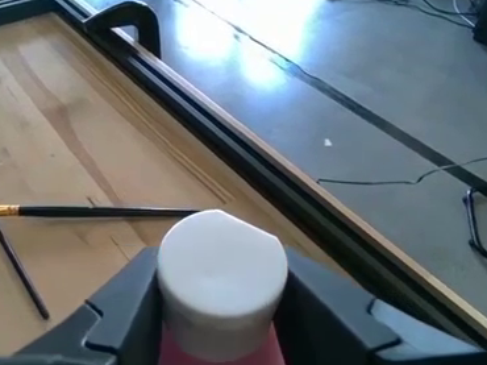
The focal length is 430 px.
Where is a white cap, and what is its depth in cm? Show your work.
Pixel: (220, 256)
Edge pixels: (191, 355), (238, 219)
Span in pixels = sqrt((238 - 191)^2 + (355 - 219)^2) = 144 px
Physical span: about 3.1 cm
Depth = focal length * physical span / span in pixels = 430 * 3.1 / 144 = 9.3 cm
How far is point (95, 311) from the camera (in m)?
0.070
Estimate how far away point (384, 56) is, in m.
2.134
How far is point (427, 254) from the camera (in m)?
1.310
